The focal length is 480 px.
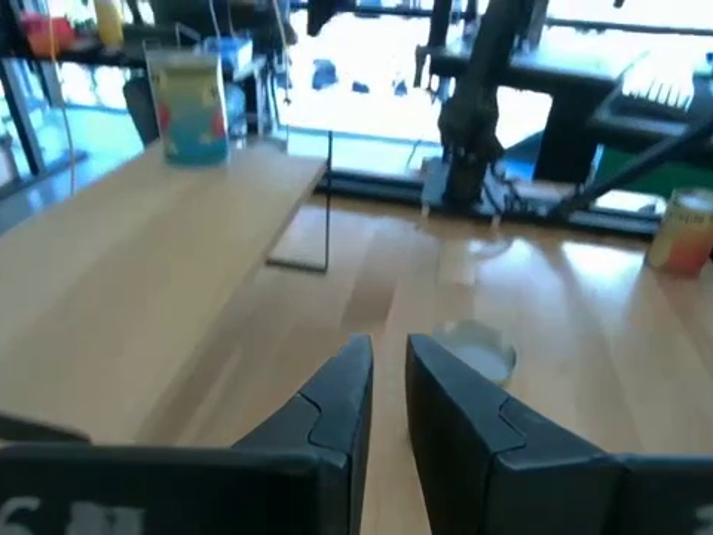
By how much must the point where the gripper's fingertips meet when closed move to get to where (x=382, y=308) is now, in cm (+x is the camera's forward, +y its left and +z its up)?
(44.0, -2.2, -2.6)

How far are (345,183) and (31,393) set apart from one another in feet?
2.021

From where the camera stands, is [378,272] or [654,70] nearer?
[378,272]

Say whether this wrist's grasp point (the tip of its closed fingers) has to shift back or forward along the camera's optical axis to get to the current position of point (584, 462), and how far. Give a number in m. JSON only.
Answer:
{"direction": "back", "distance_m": 0.069}

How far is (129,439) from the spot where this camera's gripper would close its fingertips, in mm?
162

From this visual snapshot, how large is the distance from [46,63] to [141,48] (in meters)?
0.440

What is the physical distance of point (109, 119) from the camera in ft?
11.865

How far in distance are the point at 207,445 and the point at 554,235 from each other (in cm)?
56.3

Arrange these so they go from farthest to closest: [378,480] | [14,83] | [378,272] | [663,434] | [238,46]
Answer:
[14,83], [238,46], [378,272], [663,434], [378,480]

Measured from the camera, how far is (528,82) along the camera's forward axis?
1050 mm

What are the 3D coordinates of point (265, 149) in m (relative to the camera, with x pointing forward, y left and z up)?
(0.531, 0.102, 0.131)

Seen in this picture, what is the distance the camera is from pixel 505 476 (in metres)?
0.055

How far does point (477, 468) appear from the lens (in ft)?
0.205

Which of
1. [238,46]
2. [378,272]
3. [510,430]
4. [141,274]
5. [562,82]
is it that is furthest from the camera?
[238,46]

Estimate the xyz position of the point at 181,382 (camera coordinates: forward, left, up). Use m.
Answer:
(0.254, 0.094, -0.062)

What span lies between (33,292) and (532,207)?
26.05 inches

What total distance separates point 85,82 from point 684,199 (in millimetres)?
3904

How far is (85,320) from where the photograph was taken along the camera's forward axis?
0.279 meters

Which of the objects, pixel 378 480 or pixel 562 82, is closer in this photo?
pixel 378 480

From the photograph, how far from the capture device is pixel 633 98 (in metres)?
1.047

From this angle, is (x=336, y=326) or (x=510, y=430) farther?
(x=336, y=326)

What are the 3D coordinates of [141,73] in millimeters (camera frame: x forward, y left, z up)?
(2207, 1003, 904)

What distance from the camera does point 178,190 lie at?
1.415 feet

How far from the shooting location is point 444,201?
0.747 meters

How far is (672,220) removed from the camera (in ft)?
2.037

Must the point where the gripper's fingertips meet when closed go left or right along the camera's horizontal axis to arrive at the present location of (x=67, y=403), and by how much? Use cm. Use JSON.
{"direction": "left", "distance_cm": 14.7}

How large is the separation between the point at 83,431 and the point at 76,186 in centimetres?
295.2
